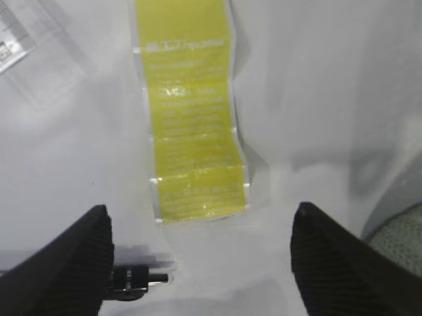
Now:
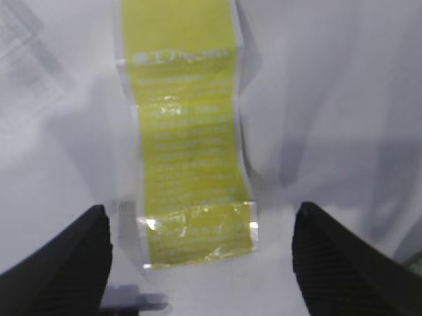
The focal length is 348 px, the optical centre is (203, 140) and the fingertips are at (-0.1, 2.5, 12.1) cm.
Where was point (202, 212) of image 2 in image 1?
[203, 174]
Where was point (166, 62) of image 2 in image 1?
[173, 49]
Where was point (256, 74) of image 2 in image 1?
[247, 61]
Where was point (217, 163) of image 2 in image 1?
[215, 136]
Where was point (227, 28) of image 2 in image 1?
[222, 21]
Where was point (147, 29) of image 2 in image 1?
[157, 22]
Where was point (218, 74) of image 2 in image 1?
[215, 60]
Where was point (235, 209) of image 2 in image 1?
[230, 172]
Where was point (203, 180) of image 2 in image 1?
[203, 149]
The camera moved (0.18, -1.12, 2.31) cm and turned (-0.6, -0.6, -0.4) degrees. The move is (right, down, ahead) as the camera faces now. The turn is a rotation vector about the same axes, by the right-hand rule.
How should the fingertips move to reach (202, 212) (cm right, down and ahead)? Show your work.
Match in image 1: (203, 174)
Lens distortion: small
Corrected for the turn = (203, 174) rotated by (0.6, 0.6, 0.4) degrees = (206, 170)
Shift in y = 170 - 212 = -42 px
Pixels from centre = 170 - 140 = 30 px
Depth = (focal length × move down - pixels from centre × move ahead) / shift = (348 × (-1.12) - 30 × 2.31) / (-42) = (-389.76 - 69.3) / (-42) = -459.06 / (-42) = 10.9 cm
Right of the camera = (x - centre x) × depth / focal length = (202 - 203) × 10.9 / 348 = 0.0 cm
Down from the camera = (y - centre y) × depth / focal length = (212 - 140) × 10.9 / 348 = 2.3 cm
Offset = (right, down, depth) - fingertips = (0.0, 2.3, 10.9) - (-0.1, 2.5, 12.1) = (0.1, -0.2, -1.2) cm
If I closed now, would that point be between the fingertips? yes
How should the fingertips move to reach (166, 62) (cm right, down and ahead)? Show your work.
Match in image 1: (173, 49)
Lens distortion: small
Corrected for the turn = (173, 49) rotated by (0.6, 0.6, 0.4) degrees = (177, 45)
Shift in y = 45 - 62 = -17 px
Pixels from centre = 45 - 140 = -95 px
Depth = (focal length × move down - pixels from centre × move ahead) / shift = (348 × (-1.12) - (-95) × 2.31) / (-17) = (-389.76 - (-219.45)) / (-17) = -170.31 / (-17) = 10.0 cm
Right of the camera = (x - centre x) × depth / focal length = (166 - 203) × 10.0 / 348 = -1.1 cm
Down from the camera = (y - centre y) × depth / focal length = (62 - 140) × 10.0 / 348 = -2.2 cm
Offset = (right, down, depth) - fingertips = (-1.1, -2.2, 10.0) - (-0.1, 2.5, 12.1) = (-1.0, -4.7, -2.1) cm
If I closed now, would that point be between the fingertips? no
